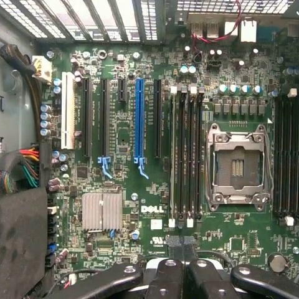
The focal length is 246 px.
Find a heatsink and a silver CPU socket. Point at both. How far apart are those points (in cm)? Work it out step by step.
Heatsink: pixel (102, 212), depth ~ 28.0 cm
Silver CPU socket: pixel (238, 165), depth ~ 29.0 cm
Offset in the image plane ~ 16.7 cm
Depth offset = 29.0 - 28.0 = 1.0 cm
Straight-line distance = sqrt(offset in the image plane**2 + depth offset**2) = sqrt(16.7**2 + 1.0**2) = 16.7 cm
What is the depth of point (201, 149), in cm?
29.0
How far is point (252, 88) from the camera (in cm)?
29.1
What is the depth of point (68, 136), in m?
0.273
